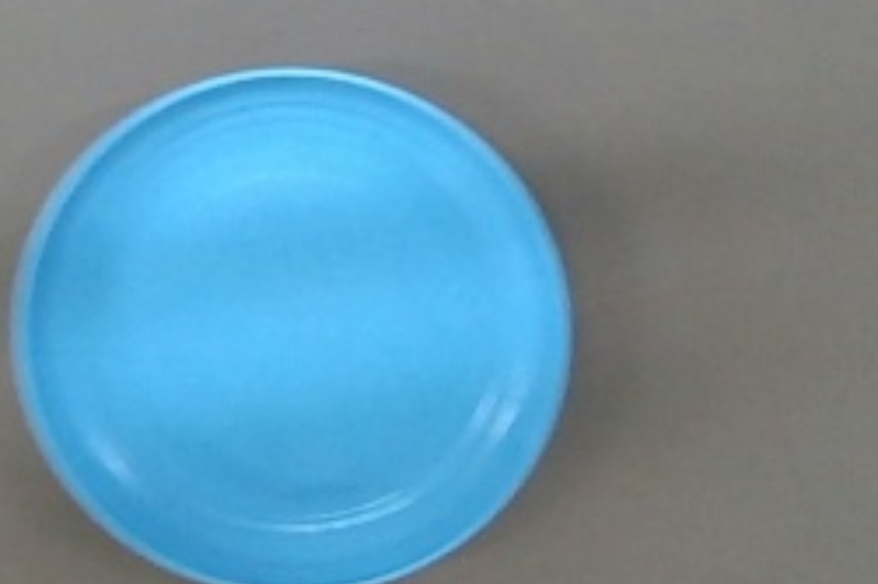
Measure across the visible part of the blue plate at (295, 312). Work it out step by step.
Physical size ≈ 19.8 cm
Opposite edges: (15, 333), (568, 333)
Size in the image = 568 − 15 = 553 px
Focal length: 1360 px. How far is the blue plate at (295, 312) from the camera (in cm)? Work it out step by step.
Distance from the camera = focal length × physical size ÷ size in the image = 1360 × 19.8 ÷ 553 = 48.7 cm
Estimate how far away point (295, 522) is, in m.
0.518
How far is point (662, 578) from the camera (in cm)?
53.5
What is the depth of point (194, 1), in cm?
47.6
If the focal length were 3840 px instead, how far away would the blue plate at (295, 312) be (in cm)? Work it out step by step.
Distance from the camera = focal length × physical size ÷ size in the image = 3840 × 19.8 ÷ 553 = 137.5 cm
